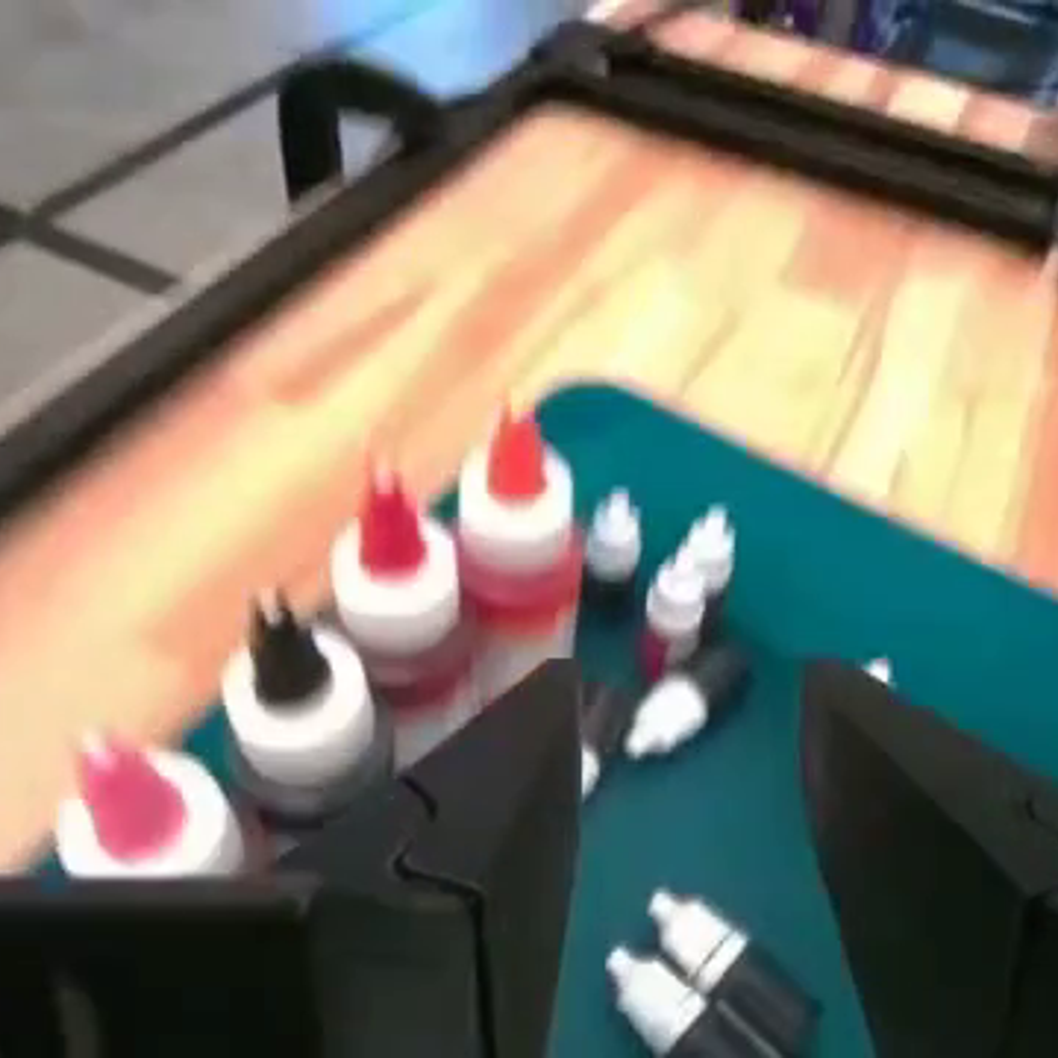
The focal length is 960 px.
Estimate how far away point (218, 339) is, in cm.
39.8
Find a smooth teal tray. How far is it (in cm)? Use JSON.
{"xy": [850, 589], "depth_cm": 29.5}
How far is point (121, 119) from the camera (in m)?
2.313
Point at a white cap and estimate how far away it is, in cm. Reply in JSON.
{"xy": [615, 542], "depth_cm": 29.4}
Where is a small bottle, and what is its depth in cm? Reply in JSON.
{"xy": [727, 965], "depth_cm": 23.5}
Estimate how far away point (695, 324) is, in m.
0.445
